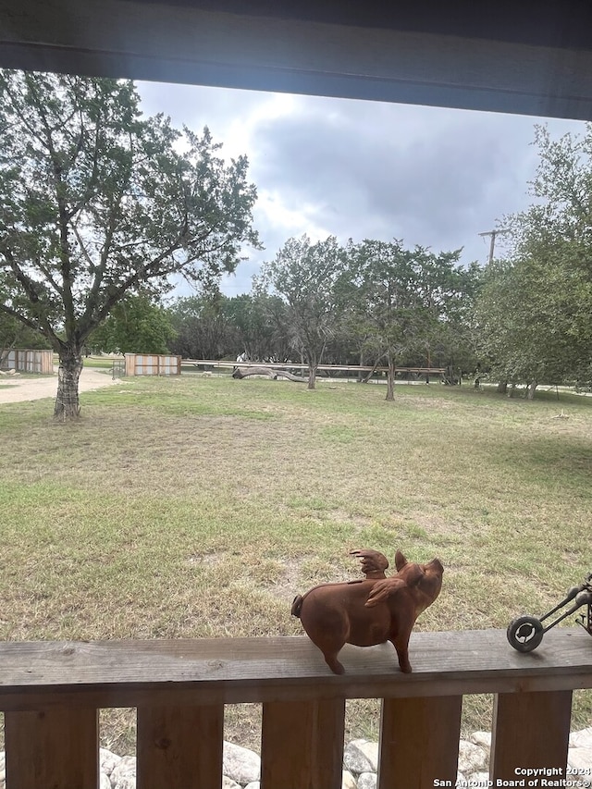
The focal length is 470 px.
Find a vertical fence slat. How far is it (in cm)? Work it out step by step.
Pixel: (530, 733)
Edges: (493, 779), (564, 690)
Size in the image = sqrt((564 - 493)**2 + (779 - 690)**2) = 114 px
Actual size ~ 18.8 cm
Depth = focal length * actual size / size in the image = 470 * 18.8 / 114 = 77.5 cm
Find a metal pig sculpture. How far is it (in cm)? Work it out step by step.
Pixel: (369, 607)
Edges: (308, 633), (441, 577)
Size in the image = sqrt((441 - 308)**2 + (633 - 577)**2) = 144 px
Actual size ~ 22.4 cm
Depth = focal length * actual size / size in the image = 470 * 22.4 / 144 = 73.1 cm
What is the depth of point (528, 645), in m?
0.80
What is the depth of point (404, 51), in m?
0.79
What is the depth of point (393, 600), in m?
0.73
